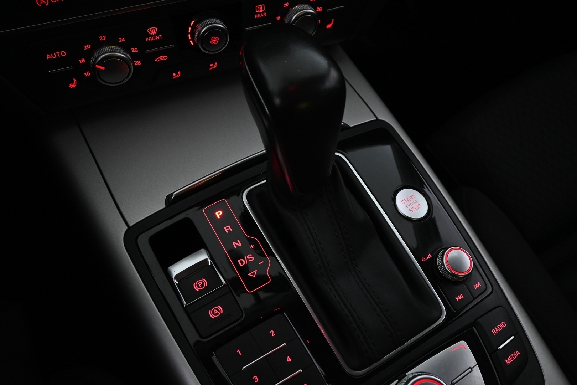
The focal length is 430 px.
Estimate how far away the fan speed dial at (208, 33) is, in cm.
33.3
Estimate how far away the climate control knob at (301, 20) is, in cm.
35.9
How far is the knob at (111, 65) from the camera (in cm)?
31.6
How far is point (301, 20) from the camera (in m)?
0.354
